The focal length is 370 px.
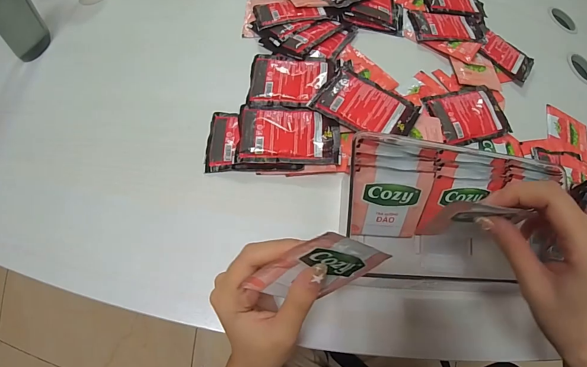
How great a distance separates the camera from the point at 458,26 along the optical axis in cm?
41.5

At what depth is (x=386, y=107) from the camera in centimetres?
34.8

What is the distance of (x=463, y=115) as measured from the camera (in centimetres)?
35.7

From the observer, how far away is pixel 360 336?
280 mm

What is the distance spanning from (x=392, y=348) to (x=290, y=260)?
14.5 centimetres

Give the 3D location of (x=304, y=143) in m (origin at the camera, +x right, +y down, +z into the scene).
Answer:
(0.010, -0.037, 0.338)

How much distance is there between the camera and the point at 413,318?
0.289 m

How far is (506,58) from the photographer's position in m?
0.405

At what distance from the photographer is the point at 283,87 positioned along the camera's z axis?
1.194 feet

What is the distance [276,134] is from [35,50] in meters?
0.395

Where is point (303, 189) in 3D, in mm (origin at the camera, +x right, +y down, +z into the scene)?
(9, 6, 333)

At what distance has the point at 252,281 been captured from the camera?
0.214 meters

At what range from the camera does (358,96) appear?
13.89 inches

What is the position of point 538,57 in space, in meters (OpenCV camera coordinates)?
(0.582, -0.314, 0.689)
